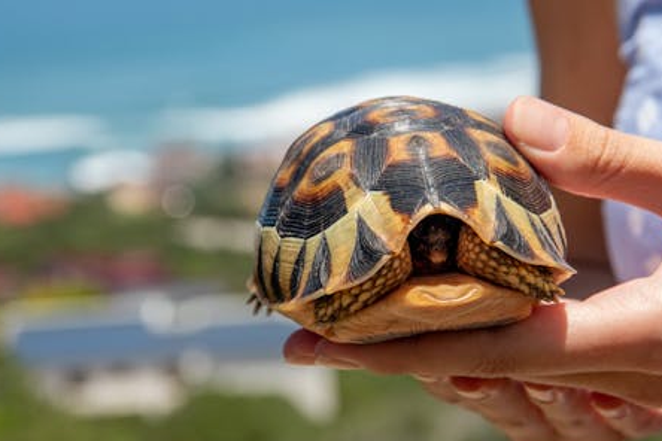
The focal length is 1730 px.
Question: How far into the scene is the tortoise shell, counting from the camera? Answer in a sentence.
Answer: Measured from the camera, the tortoise shell is 42.1 cm away.

